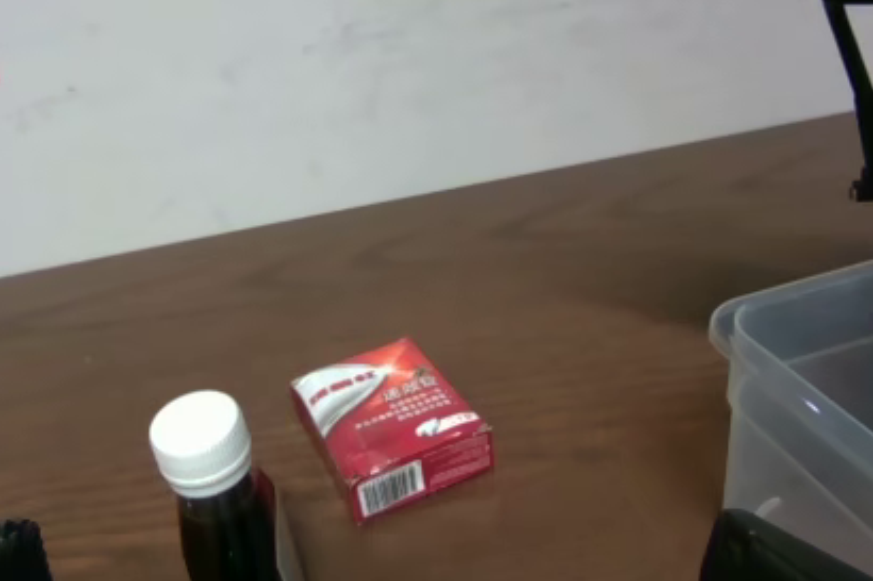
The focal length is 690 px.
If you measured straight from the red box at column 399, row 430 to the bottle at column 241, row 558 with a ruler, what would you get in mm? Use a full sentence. A straight line from the red box at column 399, row 430 to the bottle at column 241, row 558 would be 106 millimetres long.
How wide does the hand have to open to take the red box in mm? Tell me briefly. The width of the red box is 67 millimetres.
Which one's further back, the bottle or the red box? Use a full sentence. As for the bottle and the red box, the farther away is the red box.
